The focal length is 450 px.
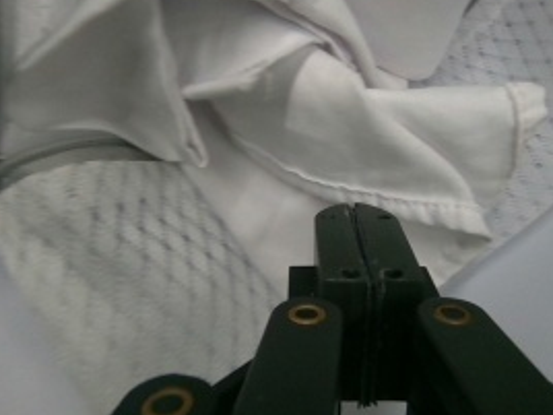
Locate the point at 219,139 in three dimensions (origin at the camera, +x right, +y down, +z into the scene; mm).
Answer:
(-15, -18, 120)

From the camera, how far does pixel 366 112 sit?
0.10 meters

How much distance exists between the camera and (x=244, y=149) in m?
0.12

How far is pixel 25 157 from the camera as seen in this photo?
104 millimetres

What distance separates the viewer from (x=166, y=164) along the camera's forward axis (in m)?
0.12

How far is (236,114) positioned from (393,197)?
4.4 centimetres

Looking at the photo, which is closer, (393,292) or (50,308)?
(393,292)

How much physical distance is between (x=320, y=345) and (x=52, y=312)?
8.1 cm

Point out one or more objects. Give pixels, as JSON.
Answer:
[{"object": "white garment", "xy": [353, 124]}]

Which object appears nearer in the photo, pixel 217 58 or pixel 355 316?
pixel 355 316

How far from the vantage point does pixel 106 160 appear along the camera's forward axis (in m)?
0.11

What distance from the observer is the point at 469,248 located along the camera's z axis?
0.351 ft

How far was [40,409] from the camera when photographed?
109mm

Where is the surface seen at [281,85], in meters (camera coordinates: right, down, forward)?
(0.001, -0.028, 0.103)

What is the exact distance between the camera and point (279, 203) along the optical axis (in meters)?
0.12

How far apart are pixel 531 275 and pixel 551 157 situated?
0.137 ft

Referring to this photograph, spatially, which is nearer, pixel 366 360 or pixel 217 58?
pixel 366 360

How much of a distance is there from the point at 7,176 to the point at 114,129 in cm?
2.5
